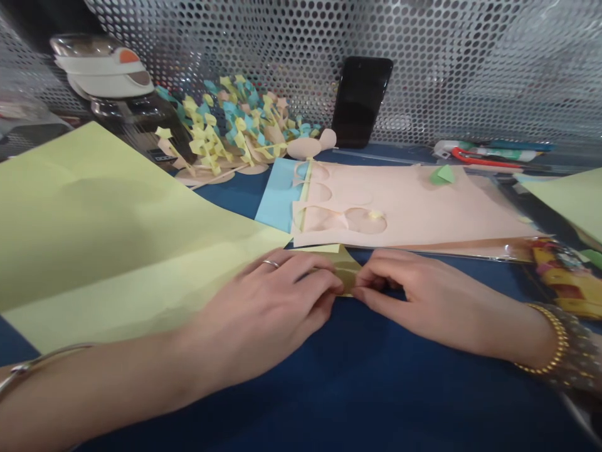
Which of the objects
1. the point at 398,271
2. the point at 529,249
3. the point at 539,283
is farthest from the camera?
the point at 529,249

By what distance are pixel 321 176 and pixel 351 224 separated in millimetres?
130

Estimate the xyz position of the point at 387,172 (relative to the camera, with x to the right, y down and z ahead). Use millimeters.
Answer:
(147, -120, 332)

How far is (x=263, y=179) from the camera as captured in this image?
0.32 meters

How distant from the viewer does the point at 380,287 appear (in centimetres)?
18.7

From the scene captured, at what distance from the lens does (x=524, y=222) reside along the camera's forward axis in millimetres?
256

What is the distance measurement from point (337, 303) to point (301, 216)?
0.445 feet

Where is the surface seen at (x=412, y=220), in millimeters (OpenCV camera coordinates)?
(147, -10, 256)

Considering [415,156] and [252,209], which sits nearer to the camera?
[252,209]

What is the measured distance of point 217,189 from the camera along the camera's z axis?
0.30 metres

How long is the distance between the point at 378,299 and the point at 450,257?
0.406ft

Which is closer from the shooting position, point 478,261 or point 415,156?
point 478,261

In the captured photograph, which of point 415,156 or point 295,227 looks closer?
point 295,227

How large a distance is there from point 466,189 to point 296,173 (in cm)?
27.2

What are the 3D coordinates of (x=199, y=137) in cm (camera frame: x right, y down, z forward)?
(-12.5, -14.5, 24.6)

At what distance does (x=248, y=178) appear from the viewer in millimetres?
318

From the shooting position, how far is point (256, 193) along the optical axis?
0.29m

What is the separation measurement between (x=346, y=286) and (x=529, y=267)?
21.5 cm

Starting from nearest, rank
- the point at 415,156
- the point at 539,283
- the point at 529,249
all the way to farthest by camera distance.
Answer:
1. the point at 539,283
2. the point at 529,249
3. the point at 415,156

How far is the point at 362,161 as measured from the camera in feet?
1.16

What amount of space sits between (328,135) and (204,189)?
9.64 inches

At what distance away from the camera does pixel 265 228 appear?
24.0 centimetres

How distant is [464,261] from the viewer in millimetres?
216
